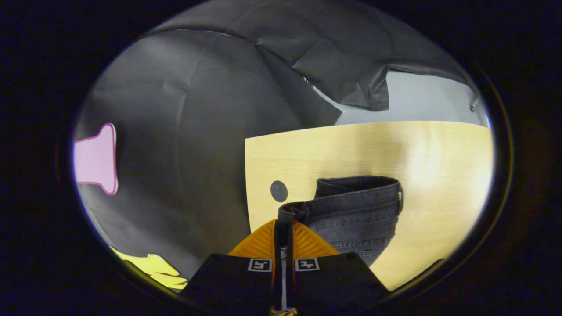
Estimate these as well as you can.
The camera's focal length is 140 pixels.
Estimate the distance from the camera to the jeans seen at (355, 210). 15.8 centimetres
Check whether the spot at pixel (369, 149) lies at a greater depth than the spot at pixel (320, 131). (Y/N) N
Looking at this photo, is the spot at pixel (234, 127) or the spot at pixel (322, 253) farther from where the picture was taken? the spot at pixel (234, 127)
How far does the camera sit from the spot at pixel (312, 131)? 25.7 centimetres
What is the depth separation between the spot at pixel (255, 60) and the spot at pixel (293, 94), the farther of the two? 14.7 centimetres
